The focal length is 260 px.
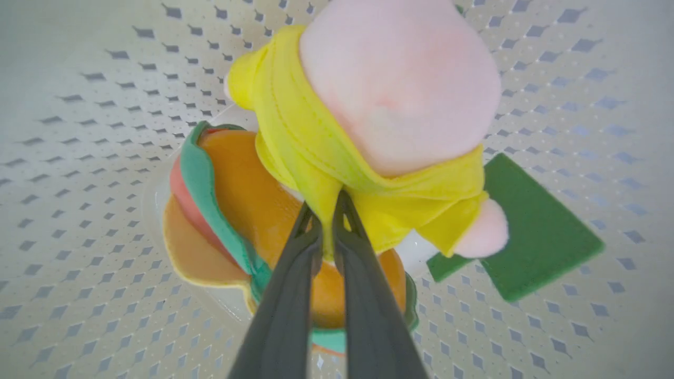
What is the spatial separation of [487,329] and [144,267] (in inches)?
9.24

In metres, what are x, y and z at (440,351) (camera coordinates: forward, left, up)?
(0.161, -0.068, -0.107)

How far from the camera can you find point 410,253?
0.21 m

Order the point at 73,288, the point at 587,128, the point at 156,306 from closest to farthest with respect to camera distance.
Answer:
the point at 587,128 → the point at 73,288 → the point at 156,306

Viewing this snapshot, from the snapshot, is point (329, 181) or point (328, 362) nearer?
point (329, 181)

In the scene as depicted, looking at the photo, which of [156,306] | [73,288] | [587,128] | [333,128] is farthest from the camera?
[156,306]

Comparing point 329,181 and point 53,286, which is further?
point 53,286

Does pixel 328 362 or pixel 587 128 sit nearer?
pixel 587 128

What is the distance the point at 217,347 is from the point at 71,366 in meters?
0.09

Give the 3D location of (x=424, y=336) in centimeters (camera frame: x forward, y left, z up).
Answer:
(17.5, -6.2, -10.6)

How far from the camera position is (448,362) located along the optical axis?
0.15m

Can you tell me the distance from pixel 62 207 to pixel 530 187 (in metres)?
0.23

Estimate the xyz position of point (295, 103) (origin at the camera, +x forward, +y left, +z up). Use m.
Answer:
(0.084, 0.013, 0.026)

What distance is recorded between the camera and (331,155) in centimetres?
8.5

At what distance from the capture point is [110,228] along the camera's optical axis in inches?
6.66

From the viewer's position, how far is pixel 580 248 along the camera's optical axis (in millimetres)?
79

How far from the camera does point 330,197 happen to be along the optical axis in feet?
0.30

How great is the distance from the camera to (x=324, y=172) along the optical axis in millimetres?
90

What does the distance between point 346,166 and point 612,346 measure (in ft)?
0.47

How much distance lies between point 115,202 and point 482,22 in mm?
246

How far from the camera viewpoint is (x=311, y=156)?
8.5 centimetres

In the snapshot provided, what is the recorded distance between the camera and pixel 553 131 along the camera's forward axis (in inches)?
4.94

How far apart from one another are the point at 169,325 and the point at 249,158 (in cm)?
15.0
